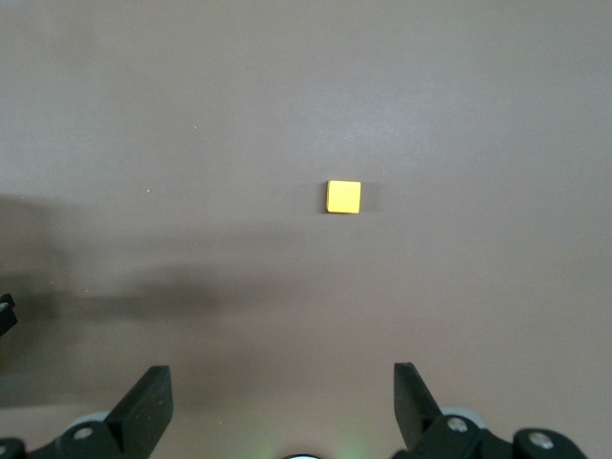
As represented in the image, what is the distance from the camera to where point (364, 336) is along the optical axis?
690 millimetres

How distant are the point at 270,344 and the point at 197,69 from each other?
493 millimetres

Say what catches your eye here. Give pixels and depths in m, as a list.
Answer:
- block (344,196): 0.615 m

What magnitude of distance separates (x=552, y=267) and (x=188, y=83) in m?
0.71

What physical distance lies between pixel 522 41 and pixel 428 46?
15.3 centimetres

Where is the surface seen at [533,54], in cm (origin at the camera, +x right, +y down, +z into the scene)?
(37.3, -28.8, 61.6)

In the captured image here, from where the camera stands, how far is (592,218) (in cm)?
65.4

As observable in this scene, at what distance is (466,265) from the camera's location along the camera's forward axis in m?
0.67

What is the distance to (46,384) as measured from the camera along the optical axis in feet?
2.33

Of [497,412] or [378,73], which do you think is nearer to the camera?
[378,73]

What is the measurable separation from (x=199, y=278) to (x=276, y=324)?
0.16 metres

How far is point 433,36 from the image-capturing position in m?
0.61

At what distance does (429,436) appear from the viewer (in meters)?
0.10

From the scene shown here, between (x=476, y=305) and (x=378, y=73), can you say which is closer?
(x=378, y=73)

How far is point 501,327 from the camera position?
0.69 m

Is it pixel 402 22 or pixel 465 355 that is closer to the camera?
pixel 402 22

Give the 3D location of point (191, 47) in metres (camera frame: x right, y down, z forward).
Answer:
(-0.188, -0.299, 0.621)

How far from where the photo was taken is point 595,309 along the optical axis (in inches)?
26.67
